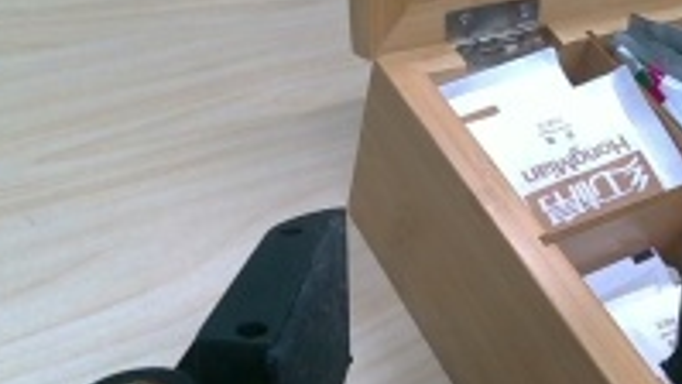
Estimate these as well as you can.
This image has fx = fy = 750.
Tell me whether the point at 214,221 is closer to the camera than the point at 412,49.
No
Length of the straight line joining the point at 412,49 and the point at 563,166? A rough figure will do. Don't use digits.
Six centimetres
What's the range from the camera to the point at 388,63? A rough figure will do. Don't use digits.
Twenty-three centimetres
